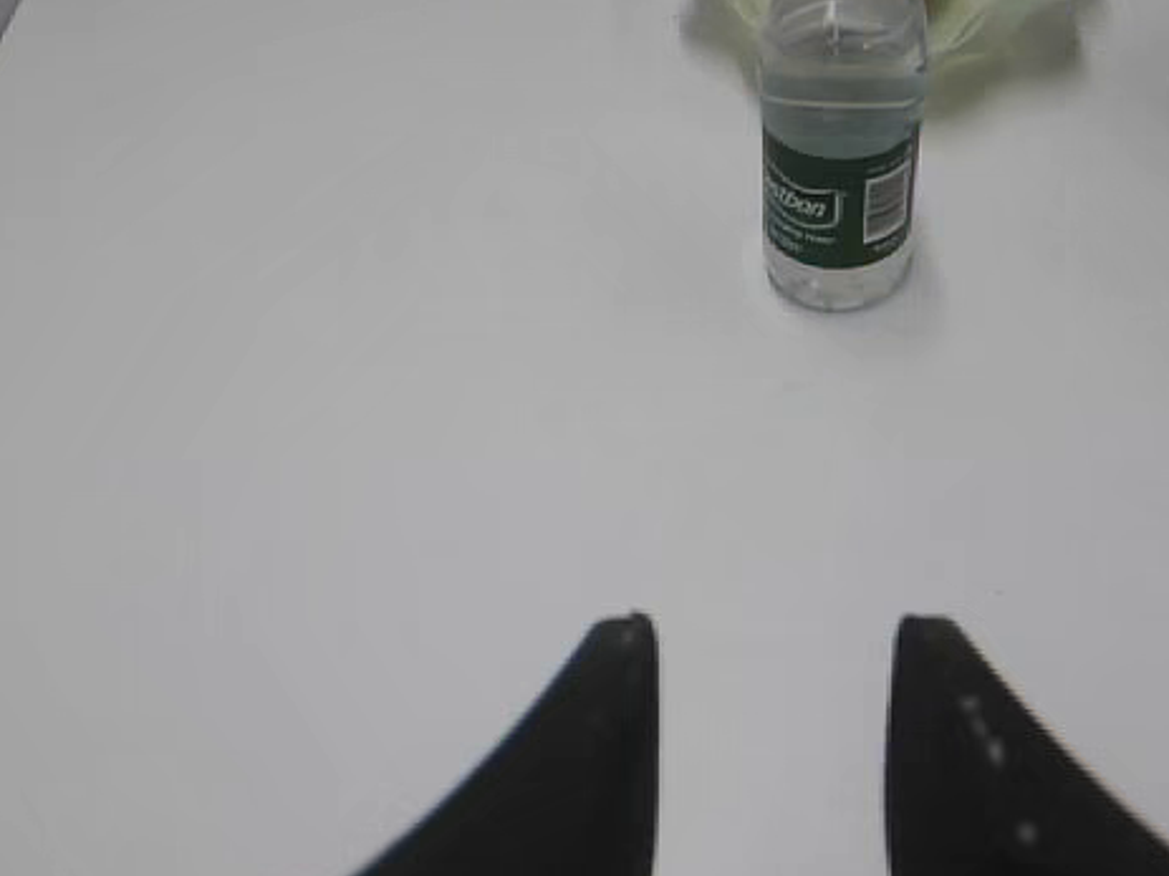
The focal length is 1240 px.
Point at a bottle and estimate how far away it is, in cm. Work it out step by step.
Location: (847, 26)
Endpoints: (761, 68), (925, 68)
Apparent size = 925 - 761 = 164 px
True size ~ 5.5 cm
Distance from the camera = focal length * true size / apparent size = 1240 * 5.5 / 164 = 41.6 cm
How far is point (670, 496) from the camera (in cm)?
42.8
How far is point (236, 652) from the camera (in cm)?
39.0
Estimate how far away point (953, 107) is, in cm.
57.1
